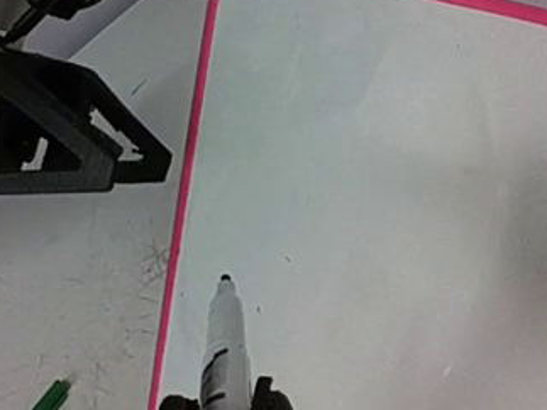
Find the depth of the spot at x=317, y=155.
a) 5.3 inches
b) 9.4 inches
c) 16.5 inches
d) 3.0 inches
b)
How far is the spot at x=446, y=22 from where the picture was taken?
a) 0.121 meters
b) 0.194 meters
b)
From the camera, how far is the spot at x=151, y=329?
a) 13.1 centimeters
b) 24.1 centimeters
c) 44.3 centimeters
c)
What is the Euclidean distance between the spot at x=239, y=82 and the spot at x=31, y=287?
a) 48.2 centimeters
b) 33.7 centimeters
b)
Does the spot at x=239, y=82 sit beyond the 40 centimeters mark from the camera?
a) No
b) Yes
a)
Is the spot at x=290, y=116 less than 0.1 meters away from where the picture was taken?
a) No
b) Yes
a)
